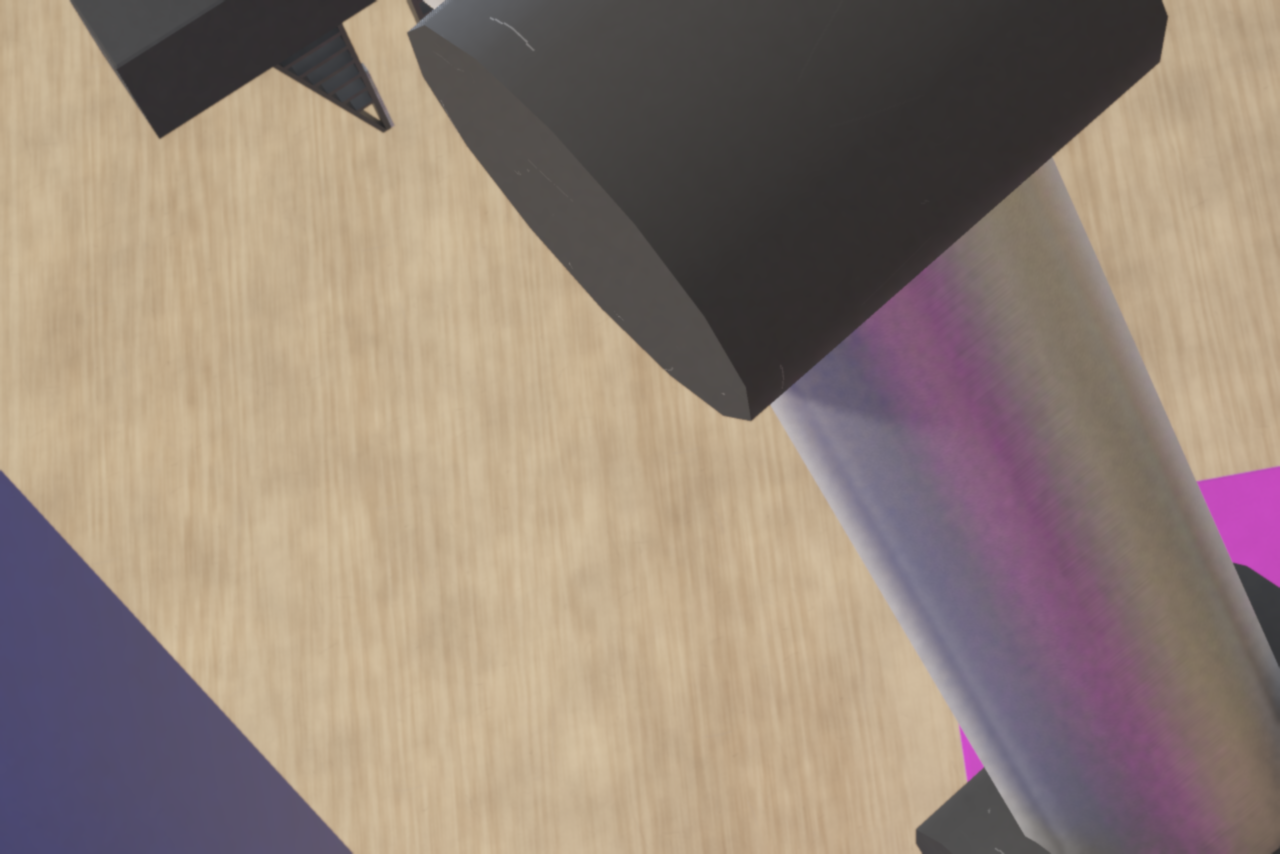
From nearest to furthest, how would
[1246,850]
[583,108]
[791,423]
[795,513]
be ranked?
[583,108]
[791,423]
[1246,850]
[795,513]

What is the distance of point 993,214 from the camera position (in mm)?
667

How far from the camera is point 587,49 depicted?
615 millimetres

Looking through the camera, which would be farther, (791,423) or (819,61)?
(791,423)

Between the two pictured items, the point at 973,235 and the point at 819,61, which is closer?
the point at 819,61

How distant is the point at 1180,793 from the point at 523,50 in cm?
29.4

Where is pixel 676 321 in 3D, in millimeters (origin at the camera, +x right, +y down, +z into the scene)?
(7, -20, 644)

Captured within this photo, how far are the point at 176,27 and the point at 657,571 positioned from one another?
44.19 inches

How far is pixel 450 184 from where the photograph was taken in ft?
7.244

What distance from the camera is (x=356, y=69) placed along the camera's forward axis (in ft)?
3.442

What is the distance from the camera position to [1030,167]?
0.660 meters

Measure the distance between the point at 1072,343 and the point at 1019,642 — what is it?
0.085 meters

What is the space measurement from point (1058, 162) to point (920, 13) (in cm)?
150.9

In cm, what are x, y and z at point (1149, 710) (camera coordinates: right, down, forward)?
(11.9, 6.6, 78.8)

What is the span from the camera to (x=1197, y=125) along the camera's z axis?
2.099 metres

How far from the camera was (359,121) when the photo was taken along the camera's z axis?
7.372 feet

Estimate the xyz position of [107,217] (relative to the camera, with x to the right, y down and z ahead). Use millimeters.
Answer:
(-356, -140, 2260)

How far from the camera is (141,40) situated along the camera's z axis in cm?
95.3

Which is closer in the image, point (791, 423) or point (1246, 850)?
point (791, 423)

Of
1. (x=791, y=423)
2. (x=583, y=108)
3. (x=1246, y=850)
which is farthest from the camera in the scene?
(x=1246, y=850)

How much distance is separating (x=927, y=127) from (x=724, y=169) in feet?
0.134

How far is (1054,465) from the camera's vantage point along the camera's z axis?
0.719m

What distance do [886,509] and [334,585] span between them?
139.3 cm
